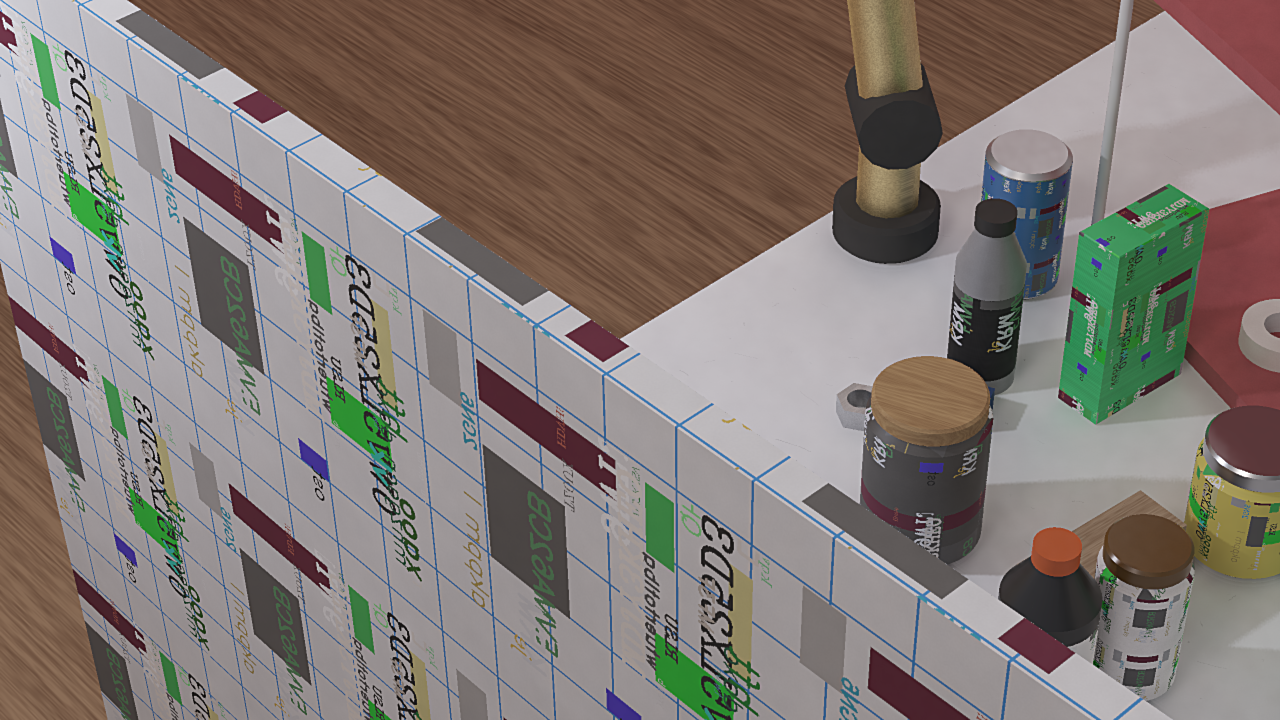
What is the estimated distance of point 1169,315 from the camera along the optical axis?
1781 millimetres

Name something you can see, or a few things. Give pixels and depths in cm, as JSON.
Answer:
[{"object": "jar", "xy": [928, 453], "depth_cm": 161.3}, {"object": "box", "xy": [1131, 302], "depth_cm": 173.6}]

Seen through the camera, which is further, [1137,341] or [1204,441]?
[1137,341]

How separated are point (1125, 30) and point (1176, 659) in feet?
1.614

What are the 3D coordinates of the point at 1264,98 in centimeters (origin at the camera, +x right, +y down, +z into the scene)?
(42.5, -17.8, 165.8)

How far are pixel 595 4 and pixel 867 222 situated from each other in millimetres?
1737

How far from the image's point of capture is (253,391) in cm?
123.9

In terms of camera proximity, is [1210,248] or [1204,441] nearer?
[1204,441]

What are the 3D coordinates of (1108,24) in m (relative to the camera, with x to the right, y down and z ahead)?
(0.680, -0.487, 3.538)

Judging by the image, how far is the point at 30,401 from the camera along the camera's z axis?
115.76 inches

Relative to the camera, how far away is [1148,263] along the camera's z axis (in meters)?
1.723

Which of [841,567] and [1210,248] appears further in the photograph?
[1210,248]

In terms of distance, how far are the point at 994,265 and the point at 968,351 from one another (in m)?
0.080

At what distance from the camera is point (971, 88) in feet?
11.216

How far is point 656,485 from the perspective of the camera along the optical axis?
977 millimetres

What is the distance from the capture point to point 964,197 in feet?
6.601

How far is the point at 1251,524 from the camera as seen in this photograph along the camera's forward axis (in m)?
1.634

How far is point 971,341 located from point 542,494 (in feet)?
2.607
